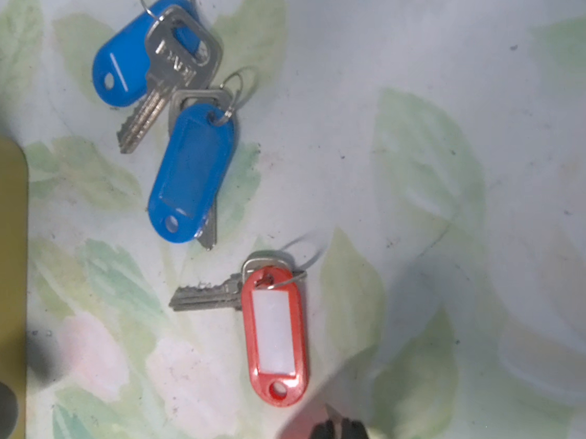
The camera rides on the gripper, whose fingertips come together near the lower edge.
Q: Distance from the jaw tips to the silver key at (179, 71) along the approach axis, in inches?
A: 2.8 inches
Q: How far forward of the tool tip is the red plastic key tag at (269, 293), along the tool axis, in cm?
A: 3.9 centimetres
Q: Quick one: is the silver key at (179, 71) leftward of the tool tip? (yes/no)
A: yes
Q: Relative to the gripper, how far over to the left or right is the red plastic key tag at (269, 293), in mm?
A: left: 21 millimetres
